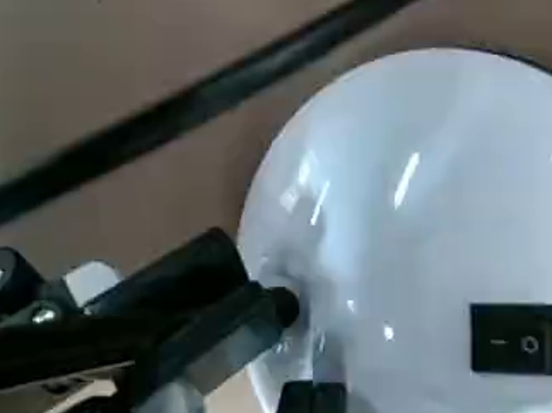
- please estimate depth for the surface at 26,313
Answer in a sentence.
- It's 160 millimeters away.
- Kindly provide the distance between the black rocker switch at 520,338 and the surface at 542,241. Tell me briefly.
- ~25 millimeters
- Find the depth of the surface at 542,241. Tell me briefly.
- About 156 millimeters.
- Could you estimate how far the black rocker switch at 520,338 is from the camera? Tell me briefly.
- 159 millimeters.
